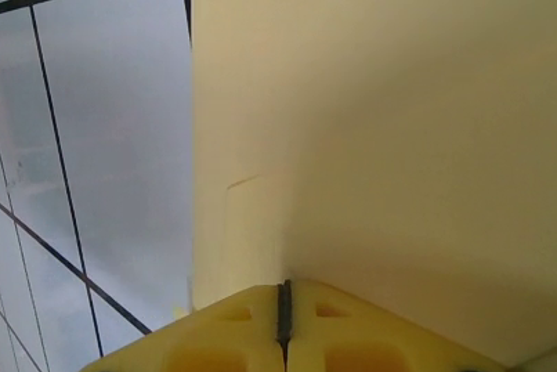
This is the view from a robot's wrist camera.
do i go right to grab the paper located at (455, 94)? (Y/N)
Y

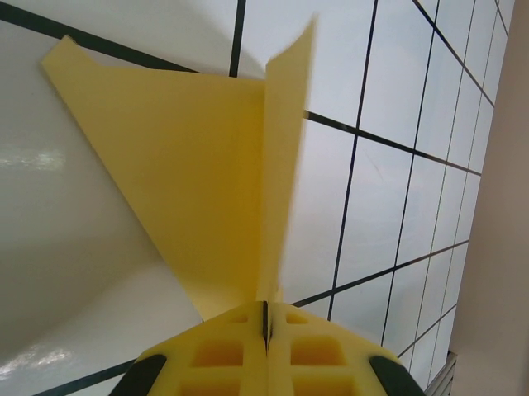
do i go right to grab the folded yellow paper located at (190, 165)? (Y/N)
N

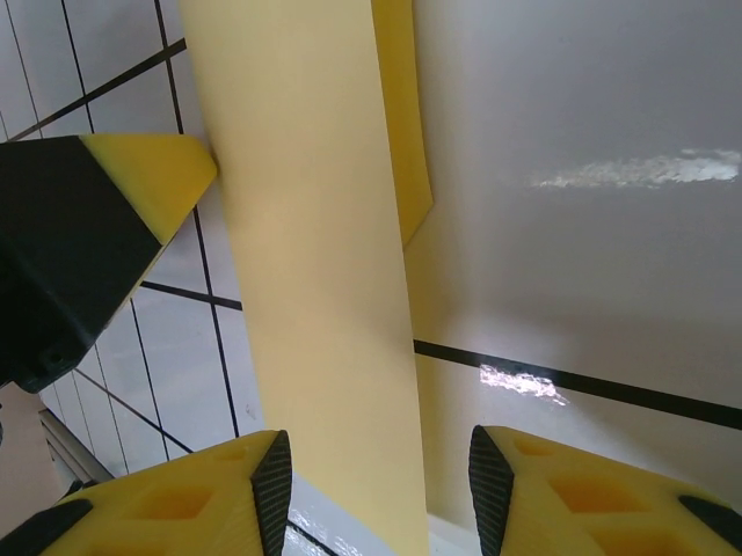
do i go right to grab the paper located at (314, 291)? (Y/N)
N

